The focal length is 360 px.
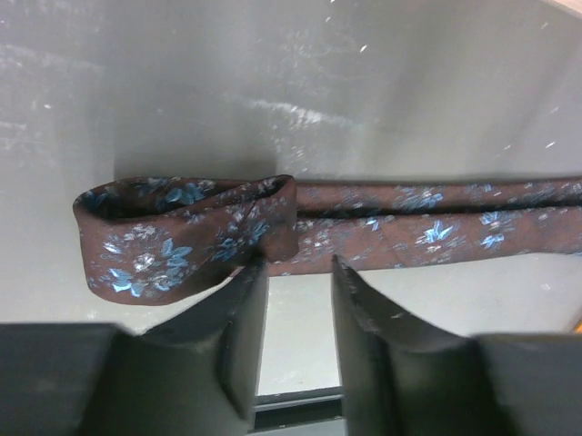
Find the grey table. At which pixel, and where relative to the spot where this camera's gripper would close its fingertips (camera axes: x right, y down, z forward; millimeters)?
(274, 74), offset (-9, -73, -18)

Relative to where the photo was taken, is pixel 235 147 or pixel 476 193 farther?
pixel 476 193

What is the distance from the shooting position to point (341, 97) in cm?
14.4

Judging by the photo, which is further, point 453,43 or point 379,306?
point 453,43

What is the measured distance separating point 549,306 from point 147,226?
320 mm

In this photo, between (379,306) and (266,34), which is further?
(266,34)

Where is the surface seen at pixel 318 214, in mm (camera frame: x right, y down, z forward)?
(11, -2, 165)

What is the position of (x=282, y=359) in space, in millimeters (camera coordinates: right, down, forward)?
(-8, 88, 221)

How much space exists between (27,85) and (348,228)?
0.131m

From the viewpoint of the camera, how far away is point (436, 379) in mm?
46

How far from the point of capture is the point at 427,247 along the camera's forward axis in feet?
0.610

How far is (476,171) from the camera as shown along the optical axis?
0.188m

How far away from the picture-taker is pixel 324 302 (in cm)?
20.5

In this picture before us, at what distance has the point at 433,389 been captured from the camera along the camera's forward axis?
4.7 cm

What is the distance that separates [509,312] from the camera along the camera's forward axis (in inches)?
10.78

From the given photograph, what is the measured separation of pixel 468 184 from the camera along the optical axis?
0.188 meters

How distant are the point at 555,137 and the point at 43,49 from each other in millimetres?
235

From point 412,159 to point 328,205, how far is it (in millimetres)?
47
